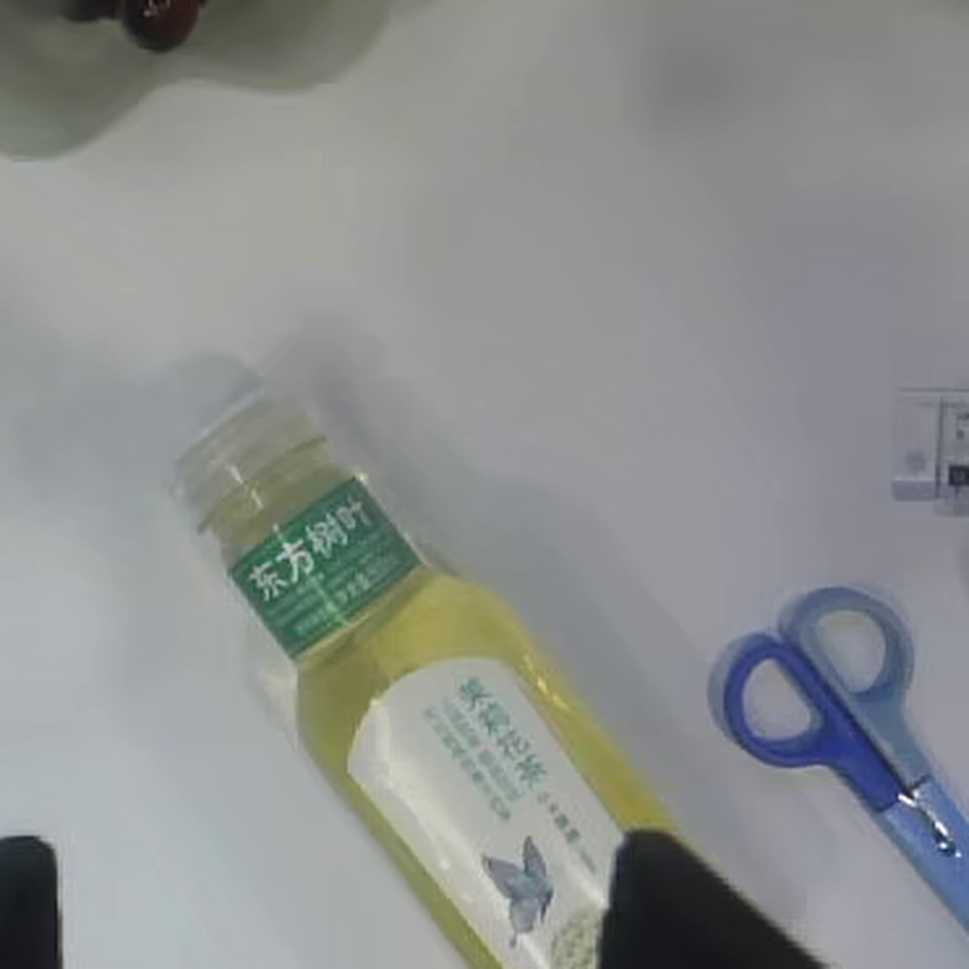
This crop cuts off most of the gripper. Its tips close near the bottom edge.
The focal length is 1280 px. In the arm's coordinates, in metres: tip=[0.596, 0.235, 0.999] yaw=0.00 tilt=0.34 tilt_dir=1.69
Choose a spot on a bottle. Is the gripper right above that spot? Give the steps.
Bottle: at (424, 743)
Spot straight below the gripper: (353, 703)
Offset right in the image: about 0.016 m
Offset up in the image: about -0.009 m
Image right, in the arm's axes = (cos(yaw), sin(yaw)) = (cos(0.00), sin(0.00)) = (1.000, 0.000)
Image up, in the arm's axes = (-sin(yaw), cos(yaw)) = (0.000, 1.000)
Move = offset right * image right + offset up * image up = 0.016 * (1.000, 0.000) + (-0.009) * (0.000, 1.000) = (0.016, -0.009) m
New position = tip + move = (0.596, 0.235) + (0.016, -0.009) = (0.612, 0.226) m
Distance to move = sqrt(0.016^2 + (-0.009)^2) = 0.018 m
Lined up (within 0.02 m)? 0.018 < 0.02, so yes
